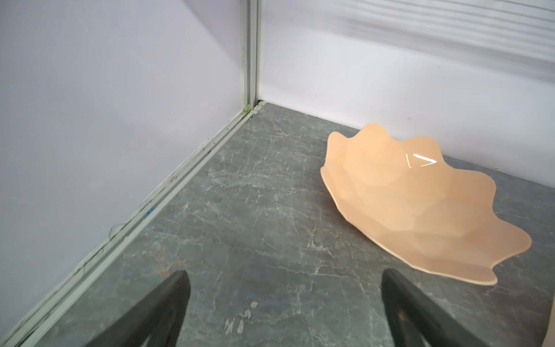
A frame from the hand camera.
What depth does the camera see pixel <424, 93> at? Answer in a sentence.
Its depth is about 420 mm.
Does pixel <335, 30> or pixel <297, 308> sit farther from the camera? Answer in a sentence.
It's pixel <335, 30>.
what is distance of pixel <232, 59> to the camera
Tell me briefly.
440 mm.
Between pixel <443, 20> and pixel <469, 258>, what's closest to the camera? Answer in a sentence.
Pixel <469, 258> is closer to the camera.
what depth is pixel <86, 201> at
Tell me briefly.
238 mm, roughly.
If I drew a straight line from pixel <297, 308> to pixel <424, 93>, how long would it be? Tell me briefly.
Estimated: 465 mm.
